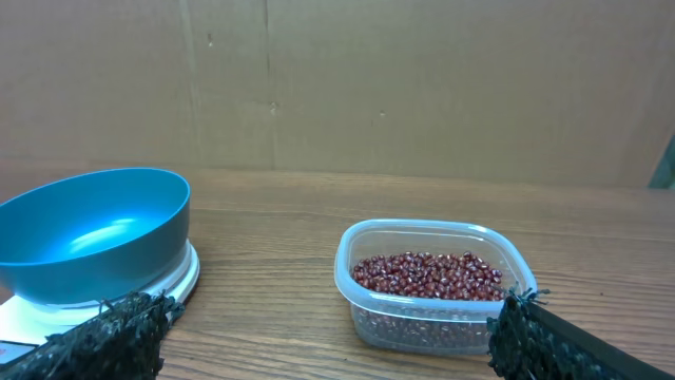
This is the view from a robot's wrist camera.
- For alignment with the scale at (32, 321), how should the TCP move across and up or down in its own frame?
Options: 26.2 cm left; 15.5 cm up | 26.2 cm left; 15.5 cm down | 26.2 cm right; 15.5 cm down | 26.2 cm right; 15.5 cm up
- 26.2 cm left; 15.5 cm down
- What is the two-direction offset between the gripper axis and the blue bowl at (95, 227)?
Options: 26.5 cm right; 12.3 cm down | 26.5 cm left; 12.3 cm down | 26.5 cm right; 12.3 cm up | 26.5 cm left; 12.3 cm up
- 26.5 cm left; 12.3 cm down
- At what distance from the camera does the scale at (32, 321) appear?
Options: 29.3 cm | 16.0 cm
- 29.3 cm
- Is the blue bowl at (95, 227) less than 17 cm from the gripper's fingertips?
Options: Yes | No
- No
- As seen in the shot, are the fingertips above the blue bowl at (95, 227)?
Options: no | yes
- no
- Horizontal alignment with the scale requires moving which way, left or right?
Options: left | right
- left
